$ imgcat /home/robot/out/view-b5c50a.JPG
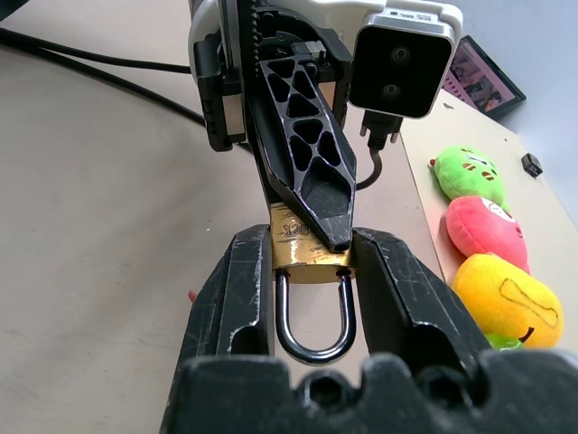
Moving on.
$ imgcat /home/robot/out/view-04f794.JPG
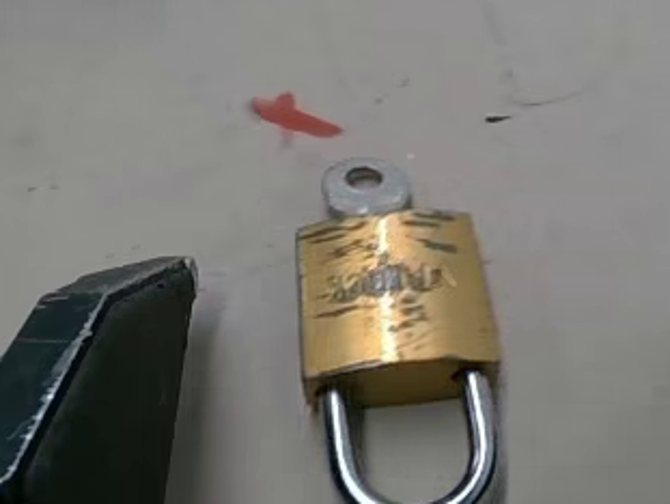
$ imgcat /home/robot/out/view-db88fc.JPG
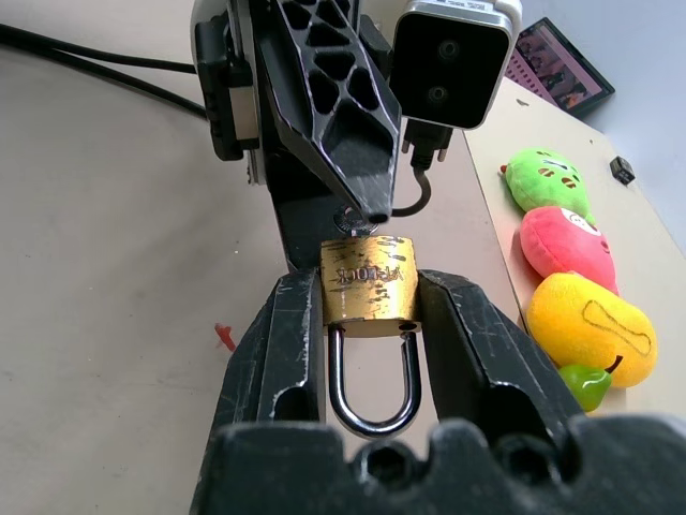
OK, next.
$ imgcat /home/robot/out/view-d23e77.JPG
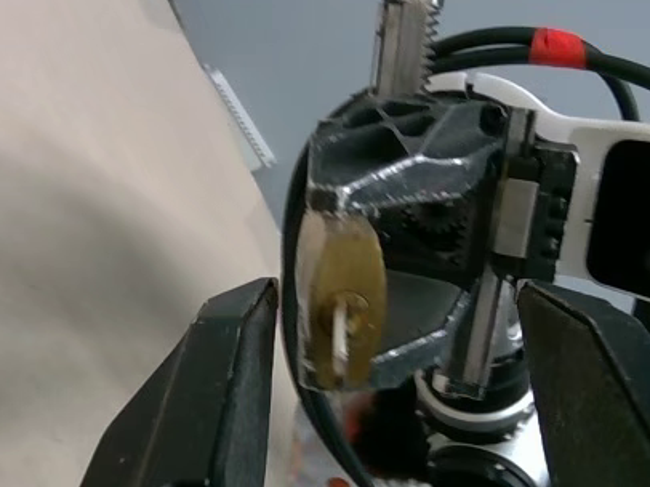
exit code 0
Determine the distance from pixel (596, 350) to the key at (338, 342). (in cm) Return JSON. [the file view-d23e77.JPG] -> {"estimate_cm": 3.3}
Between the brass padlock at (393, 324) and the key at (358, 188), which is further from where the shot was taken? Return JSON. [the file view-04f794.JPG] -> {"estimate": "key"}
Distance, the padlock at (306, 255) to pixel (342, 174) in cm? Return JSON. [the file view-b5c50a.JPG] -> {"estimate_cm": 2.8}
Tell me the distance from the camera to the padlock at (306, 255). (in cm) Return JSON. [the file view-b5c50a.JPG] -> {"estimate_cm": 10.3}
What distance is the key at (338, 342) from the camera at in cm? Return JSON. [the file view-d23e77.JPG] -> {"estimate_cm": 8.7}
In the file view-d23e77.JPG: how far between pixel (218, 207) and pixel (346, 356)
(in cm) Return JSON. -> {"estimate_cm": 38.4}
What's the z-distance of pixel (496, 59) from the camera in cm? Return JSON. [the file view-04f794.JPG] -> {"estimate_cm": 14.4}
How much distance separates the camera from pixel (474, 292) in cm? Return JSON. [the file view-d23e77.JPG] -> {"estimate_cm": 16.0}
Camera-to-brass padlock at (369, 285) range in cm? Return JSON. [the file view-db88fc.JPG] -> {"estimate_cm": 9.5}
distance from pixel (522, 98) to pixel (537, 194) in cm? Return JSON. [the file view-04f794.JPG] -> {"estimate_cm": 2.1}
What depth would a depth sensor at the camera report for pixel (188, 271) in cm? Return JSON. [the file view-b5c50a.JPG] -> {"estimate_cm": 20.6}
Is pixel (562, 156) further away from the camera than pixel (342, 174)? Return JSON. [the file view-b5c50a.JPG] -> {"estimate": true}
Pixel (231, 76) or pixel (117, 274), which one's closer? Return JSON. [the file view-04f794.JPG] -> {"estimate": "pixel (117, 274)"}
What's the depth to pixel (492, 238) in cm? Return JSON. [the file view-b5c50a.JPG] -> {"estimate_cm": 32.3}
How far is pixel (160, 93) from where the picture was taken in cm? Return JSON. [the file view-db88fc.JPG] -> {"estimate_cm": 26.4}
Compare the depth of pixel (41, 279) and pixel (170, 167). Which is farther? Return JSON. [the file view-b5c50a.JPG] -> {"estimate": "pixel (170, 167)"}
